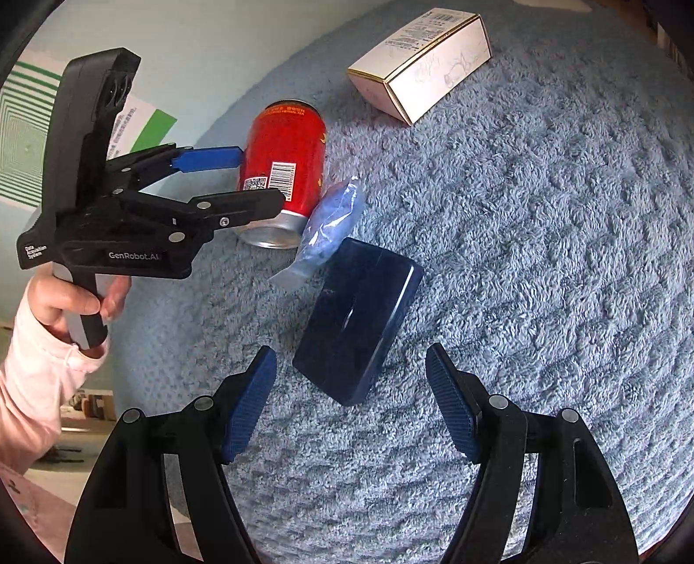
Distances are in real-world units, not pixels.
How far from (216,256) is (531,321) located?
291mm

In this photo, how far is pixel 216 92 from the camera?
335 millimetres

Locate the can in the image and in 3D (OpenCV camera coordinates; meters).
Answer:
(284, 168), at (-0.040, -0.072, 0.158)

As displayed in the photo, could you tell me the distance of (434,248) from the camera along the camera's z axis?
0.15 m

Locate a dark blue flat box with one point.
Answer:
[360, 334]

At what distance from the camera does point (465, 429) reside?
70 mm

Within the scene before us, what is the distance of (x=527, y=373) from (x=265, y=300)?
193 millimetres

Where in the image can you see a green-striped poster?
(23, 142)

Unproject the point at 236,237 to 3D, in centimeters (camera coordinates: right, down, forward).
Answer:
(-11.4, -4.5, 25.8)

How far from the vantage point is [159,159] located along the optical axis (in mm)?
139

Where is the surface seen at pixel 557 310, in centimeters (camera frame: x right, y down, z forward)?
(10.8, 1.5, 10.7)

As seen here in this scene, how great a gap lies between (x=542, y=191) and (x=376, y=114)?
14.3 centimetres

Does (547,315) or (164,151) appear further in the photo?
(164,151)

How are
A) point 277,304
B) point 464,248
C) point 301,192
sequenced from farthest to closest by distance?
point 277,304 → point 301,192 → point 464,248

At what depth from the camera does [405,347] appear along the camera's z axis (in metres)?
0.15

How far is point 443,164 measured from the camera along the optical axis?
0.15 meters

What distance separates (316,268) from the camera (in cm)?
16.5

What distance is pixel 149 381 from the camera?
342 mm

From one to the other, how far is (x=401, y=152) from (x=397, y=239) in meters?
0.07

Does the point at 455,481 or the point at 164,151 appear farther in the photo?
the point at 164,151

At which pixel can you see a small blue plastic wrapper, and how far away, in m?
[331,227], 0.150 m
